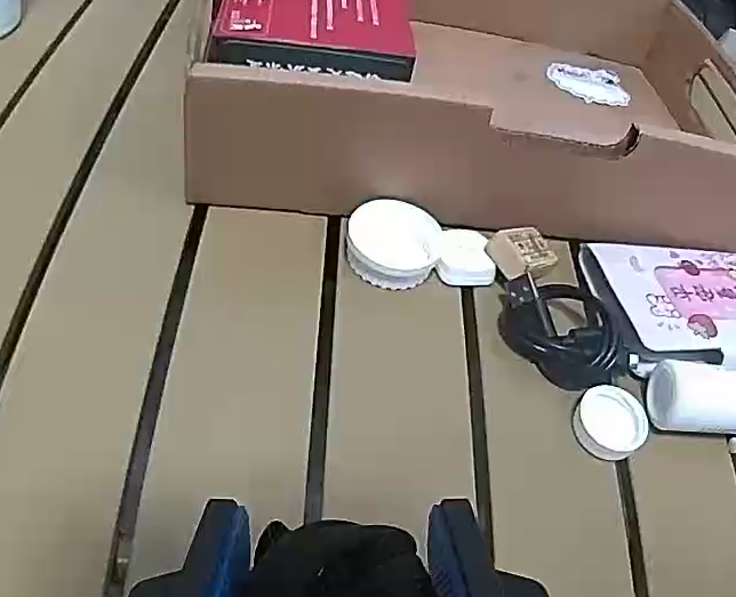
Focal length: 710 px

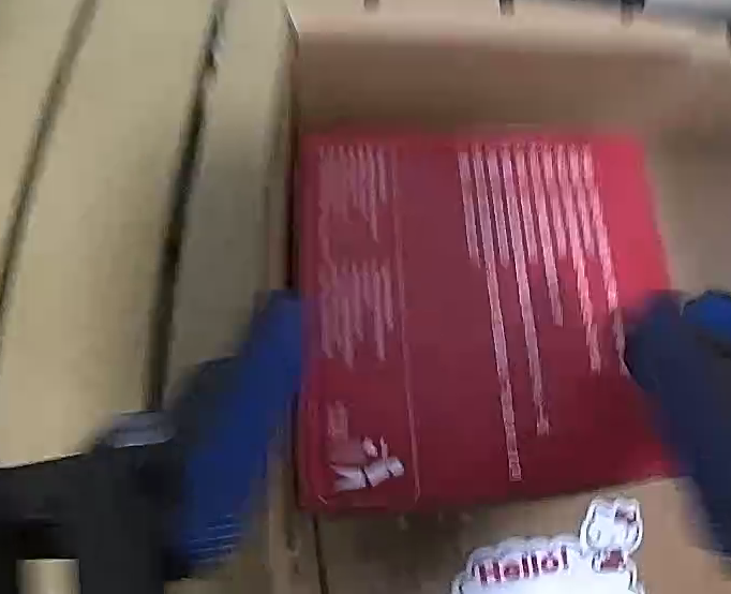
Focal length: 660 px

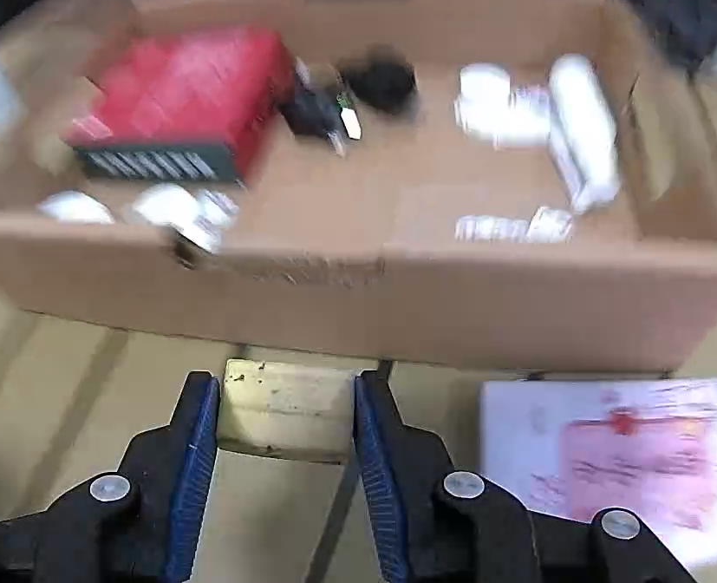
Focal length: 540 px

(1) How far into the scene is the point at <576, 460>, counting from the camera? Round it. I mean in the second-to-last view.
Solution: 6 inches.
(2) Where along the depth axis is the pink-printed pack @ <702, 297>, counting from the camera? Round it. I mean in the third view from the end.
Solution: 12 inches.
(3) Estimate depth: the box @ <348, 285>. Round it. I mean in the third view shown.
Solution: 7 inches.
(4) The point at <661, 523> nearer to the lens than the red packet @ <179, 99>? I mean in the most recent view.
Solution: Yes.
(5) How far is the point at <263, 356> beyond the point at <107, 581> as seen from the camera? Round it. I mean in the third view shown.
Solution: 6 inches.
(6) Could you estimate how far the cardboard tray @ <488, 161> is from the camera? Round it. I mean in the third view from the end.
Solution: 12 inches.
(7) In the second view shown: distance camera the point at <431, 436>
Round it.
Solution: 6 inches.
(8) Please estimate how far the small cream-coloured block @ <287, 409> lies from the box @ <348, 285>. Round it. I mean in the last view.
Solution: 2 inches.
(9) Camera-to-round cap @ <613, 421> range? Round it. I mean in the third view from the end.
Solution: 10 inches.
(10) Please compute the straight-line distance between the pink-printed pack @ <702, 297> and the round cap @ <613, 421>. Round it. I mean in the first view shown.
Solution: 3 inches.
